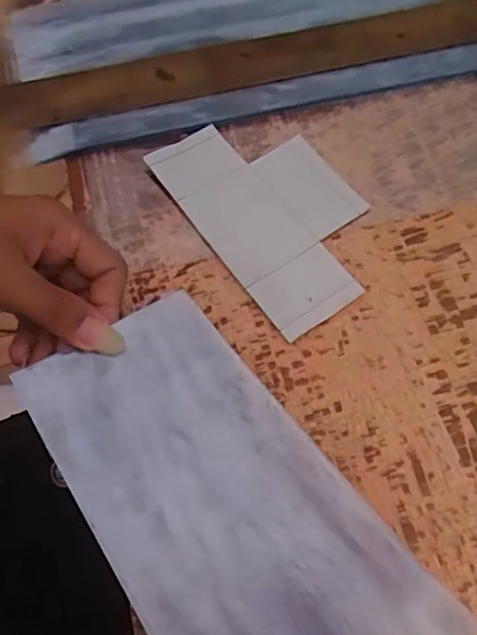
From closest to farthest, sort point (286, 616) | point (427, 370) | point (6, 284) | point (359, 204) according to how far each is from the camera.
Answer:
point (286, 616) < point (6, 284) < point (427, 370) < point (359, 204)

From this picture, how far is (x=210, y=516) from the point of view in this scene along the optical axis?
0.818 feet

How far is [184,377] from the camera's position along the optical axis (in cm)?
29.5

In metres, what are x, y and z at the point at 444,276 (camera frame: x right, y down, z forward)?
(0.131, -0.026, 0.352)

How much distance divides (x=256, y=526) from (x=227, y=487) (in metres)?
0.022

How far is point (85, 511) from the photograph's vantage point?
0.253 meters

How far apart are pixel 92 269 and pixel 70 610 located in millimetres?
258

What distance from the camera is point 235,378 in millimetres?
296

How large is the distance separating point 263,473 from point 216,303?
4.73 inches

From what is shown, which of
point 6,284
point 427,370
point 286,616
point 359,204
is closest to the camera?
point 286,616

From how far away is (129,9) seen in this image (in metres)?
0.441

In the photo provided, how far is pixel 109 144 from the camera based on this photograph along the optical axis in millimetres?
393

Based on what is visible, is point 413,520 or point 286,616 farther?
point 413,520

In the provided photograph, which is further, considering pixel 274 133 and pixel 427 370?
pixel 274 133

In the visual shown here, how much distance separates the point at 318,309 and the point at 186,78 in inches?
8.24

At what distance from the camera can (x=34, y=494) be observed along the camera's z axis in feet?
1.415

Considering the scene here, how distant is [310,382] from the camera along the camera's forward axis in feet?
1.061

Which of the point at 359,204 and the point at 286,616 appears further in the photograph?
the point at 359,204

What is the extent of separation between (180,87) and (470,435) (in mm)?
310

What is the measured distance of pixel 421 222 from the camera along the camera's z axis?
0.369 metres

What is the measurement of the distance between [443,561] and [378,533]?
6.6 centimetres

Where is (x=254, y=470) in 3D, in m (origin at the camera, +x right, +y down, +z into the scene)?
(0.007, 0.071, 0.262)

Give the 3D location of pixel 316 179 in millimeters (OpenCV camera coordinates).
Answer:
(54, -95, 380)
